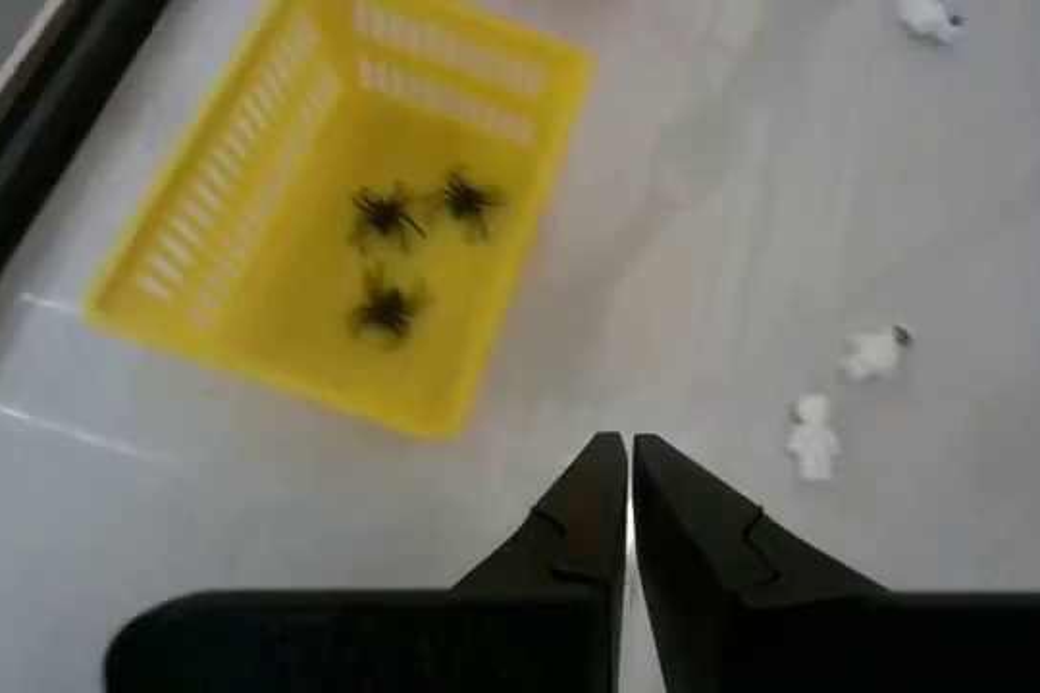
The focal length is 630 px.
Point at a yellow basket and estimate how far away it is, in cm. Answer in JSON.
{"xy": [382, 93], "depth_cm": 26.3}
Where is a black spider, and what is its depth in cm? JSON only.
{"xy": [467, 199], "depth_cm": 25.9}
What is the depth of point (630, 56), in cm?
30.1
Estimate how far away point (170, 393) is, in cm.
22.4
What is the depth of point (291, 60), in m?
0.227
